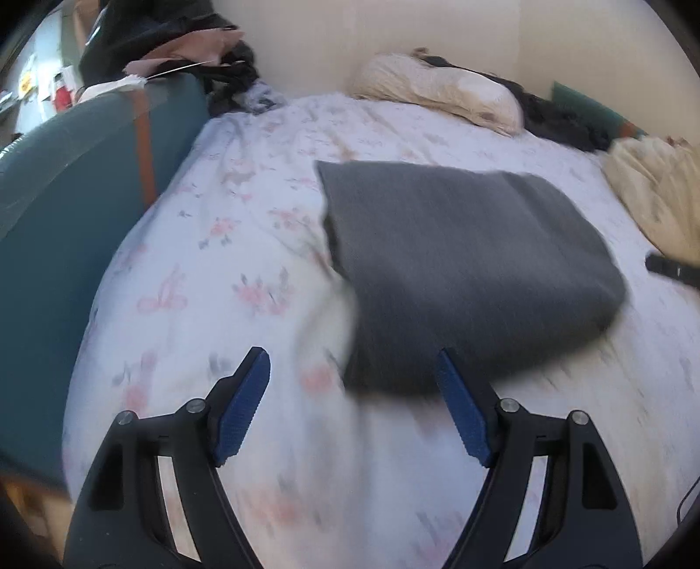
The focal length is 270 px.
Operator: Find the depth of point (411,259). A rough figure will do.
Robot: 15 centimeters.
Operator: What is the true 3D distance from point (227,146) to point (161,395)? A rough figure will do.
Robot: 47 centimeters.
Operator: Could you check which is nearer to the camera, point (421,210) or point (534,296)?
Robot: Point (534,296).
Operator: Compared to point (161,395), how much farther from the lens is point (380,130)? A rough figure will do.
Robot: 36 centimeters.
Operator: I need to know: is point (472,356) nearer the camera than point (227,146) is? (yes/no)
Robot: Yes.
